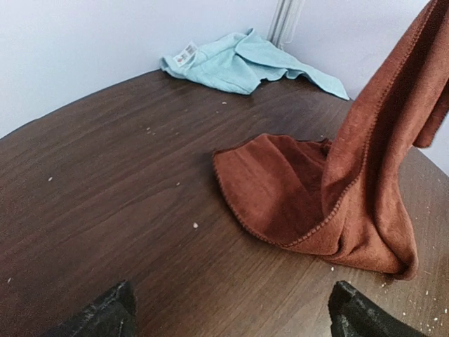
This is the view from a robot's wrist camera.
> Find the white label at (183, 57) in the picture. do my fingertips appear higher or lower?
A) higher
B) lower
B)
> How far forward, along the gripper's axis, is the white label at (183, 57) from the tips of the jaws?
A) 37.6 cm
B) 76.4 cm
A)
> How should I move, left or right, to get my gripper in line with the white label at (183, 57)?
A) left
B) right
A)
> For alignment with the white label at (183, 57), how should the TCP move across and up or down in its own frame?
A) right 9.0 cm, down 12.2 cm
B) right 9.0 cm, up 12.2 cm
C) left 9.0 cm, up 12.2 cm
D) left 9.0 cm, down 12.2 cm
C)
